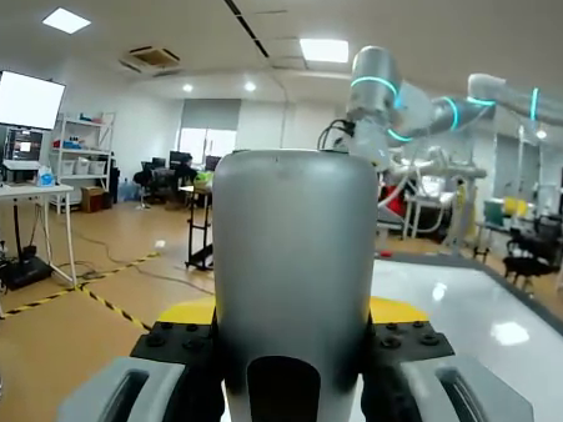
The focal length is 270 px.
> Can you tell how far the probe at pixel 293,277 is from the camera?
0.2 feet
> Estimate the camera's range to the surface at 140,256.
7.9 feet
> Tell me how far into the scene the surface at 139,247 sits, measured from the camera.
8.5 feet
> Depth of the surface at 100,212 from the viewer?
11.8 feet
